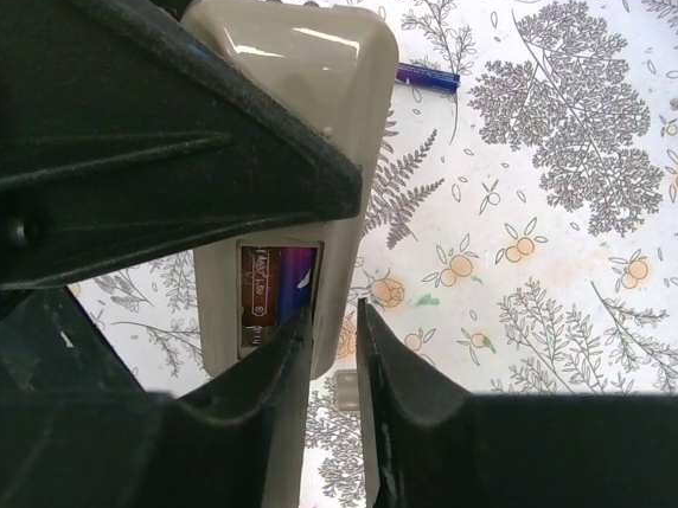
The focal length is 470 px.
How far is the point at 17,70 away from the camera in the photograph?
78mm

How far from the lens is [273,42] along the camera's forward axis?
0.310 ft

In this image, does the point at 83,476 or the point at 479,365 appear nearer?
the point at 83,476

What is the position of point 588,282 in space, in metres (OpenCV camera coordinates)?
(0.137, 0.016, 0.254)

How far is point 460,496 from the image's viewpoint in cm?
3.4

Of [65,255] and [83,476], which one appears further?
[65,255]

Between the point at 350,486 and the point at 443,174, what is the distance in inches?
7.39

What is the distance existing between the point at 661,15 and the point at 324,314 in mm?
251

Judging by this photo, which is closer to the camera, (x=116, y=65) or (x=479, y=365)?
(x=116, y=65)

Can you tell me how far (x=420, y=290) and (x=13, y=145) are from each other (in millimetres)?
212

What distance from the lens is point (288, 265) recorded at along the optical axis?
5.28 inches

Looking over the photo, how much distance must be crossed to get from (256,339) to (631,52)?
0.820ft

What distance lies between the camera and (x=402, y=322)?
10.45 inches

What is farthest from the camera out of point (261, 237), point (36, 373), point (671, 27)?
point (36, 373)

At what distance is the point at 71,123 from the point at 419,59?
0.218 metres

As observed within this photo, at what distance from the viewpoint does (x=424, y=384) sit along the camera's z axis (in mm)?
84

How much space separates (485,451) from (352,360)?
24.2 cm

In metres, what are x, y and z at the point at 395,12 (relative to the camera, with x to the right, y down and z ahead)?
(0.032, -0.138, 0.264)

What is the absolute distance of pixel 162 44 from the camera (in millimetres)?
77

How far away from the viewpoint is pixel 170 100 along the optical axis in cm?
8.7

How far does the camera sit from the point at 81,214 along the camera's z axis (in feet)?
0.321

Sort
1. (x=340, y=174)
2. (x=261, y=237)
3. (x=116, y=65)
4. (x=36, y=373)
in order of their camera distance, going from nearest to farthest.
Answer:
(x=116, y=65), (x=340, y=174), (x=261, y=237), (x=36, y=373)

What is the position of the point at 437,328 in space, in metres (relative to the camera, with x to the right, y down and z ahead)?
(0.056, 0.042, 0.263)
